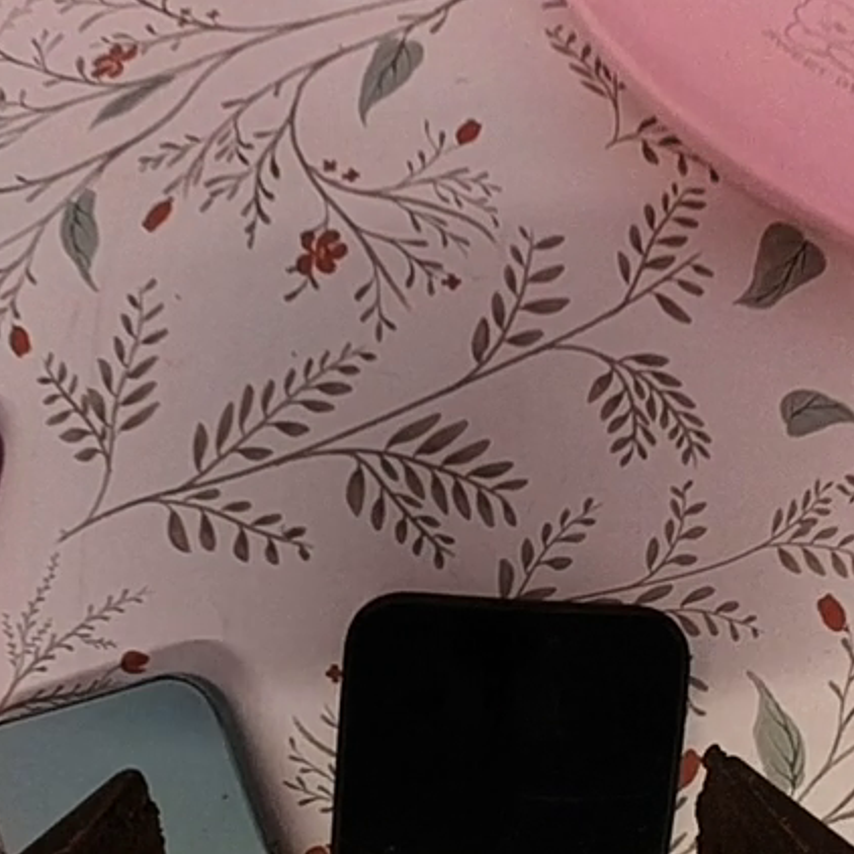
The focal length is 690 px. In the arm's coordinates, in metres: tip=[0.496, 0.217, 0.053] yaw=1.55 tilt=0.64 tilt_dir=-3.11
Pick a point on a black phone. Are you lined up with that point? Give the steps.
Black phone: at (508, 755)
Spot straight below the gripper: (436, 754)
Error right in the image ≈ 0.014 m
Error up in the image ≈ -0.001 m
Image right, in the arm's axes = (cos(yaw), sin(yaw)) = (cos(1.55), sin(1.55)) = (0.021, 1.000)
Image up, in the arm's axes = (-sin(yaw), cos(yaw)) = (-1.000, 0.021)
Move = error right · image right + error up · image up = 0.014 · (0.021, 1.000) + (-0.001) · (-1.000, 0.021) = (0.001, 0.014) m
Target = tip + move = (0.496, 0.217) + (0.001, 0.014) = (0.497, 0.231) m
Distance to move = √(0.001² + 0.014²) = 0.014 m
Lined up (within 0.02 m)? 0.014 < 0.02, so yes
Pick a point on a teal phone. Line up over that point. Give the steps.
Teal phone: at (162, 725)
Spot straight below the gripper: (436, 754)
Error right in the image ≈ -0.059 m
Error up in the image ≈ 0.004 m
Image right, in the arm's axes = (cos(yaw), sin(yaw)) = (cos(1.55), sin(1.55)) = (0.021, 1.000)
Image up, in the arm's axes = (-sin(yaw), cos(yaw)) = (-1.000, 0.021)
Move = error right · image right + error up · image up = -0.059 · (0.021, 1.000) + 0.004 · (-1.000, 0.021) = (-0.005, -0.059) m
Target = tip + move = (0.496, 0.217) + (-0.005, -0.059) = (0.491, 0.158) m
Distance to move = √((-0.005)² + (-0.059)²) = 0.059 m
Lined up already (within 0.02 m)? 0.059 ≥ 0.02, so no
